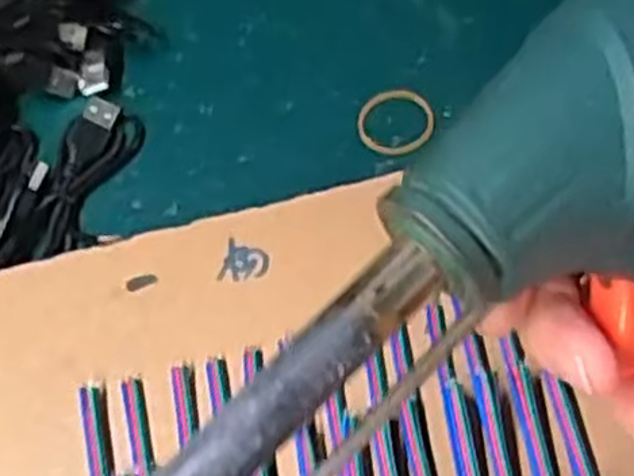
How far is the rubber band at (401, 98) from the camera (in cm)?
38.7
